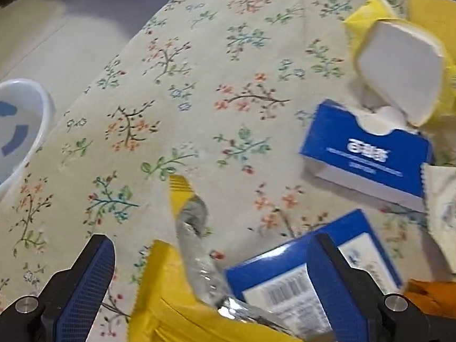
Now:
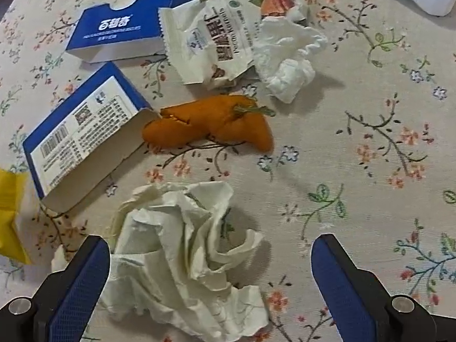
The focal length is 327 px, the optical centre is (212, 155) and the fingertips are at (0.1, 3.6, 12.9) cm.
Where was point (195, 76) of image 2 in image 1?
[454, 261]
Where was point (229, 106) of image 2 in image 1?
out of view
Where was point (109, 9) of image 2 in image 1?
[357, 126]
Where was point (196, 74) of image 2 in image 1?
[455, 259]
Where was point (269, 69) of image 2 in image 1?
out of view
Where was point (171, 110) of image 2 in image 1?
[426, 287]
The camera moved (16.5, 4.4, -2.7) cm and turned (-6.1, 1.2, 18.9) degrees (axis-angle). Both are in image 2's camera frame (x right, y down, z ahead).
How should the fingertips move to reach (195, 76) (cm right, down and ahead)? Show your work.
In image 1: (454, 261)
Lens distortion: too large to triangulate
Estimated depth ≈ 18.5 cm
Right of the camera = (x − centre x) × depth / focal length = (195 − 212) × 18.5 / 327 = -1.0 cm
Down from the camera = (y − centre y) × depth / focal length = (76 − 155) × 18.5 / 327 = -4.5 cm
Offset = (right, down, depth) − fingertips = (-1.0, -4.5, 18.5) − (0.1, 3.6, 12.9) = (-1.1, -8.1, 5.6) cm
Is that point where the fingertips would close? no
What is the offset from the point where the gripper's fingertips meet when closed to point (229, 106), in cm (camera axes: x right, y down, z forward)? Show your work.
In image 1: out of view, so can't triangulate
Estimated depth ≈ 17.4 cm
Right of the camera = (x − centre x) × depth / focal length = (229 − 212) × 17.4 / 327 = 0.9 cm
Down from the camera = (y − centre y) × depth / focal length = (106 − 155) × 17.4 / 327 = -2.6 cm
Offset = (right, down, depth) − fingertips = (0.9, -2.6, 17.4) − (0.1, 3.6, 12.9) = (0.8, -6.2, 4.5) cm
Is that point where the fingertips would close? no
